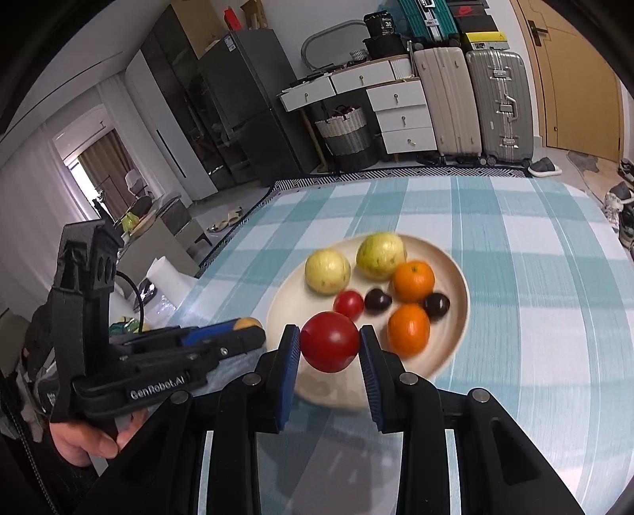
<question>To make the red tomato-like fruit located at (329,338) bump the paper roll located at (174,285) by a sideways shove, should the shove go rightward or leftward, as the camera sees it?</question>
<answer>leftward</answer>
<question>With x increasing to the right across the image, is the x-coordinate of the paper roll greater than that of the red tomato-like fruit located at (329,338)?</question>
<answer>no</answer>
